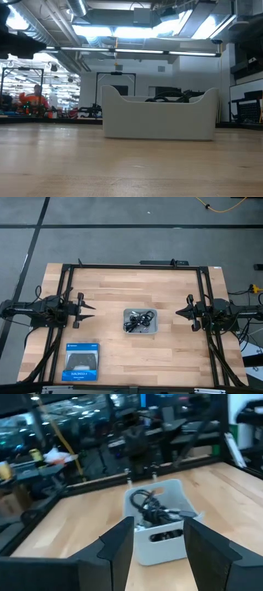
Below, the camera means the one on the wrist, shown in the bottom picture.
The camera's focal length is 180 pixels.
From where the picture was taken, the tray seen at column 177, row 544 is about 30 centimetres away.
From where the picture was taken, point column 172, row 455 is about 110 centimetres away.
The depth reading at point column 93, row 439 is 336 centimetres.
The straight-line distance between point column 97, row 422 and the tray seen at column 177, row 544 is 337 centimetres.
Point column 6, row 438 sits 273 centimetres from the camera.
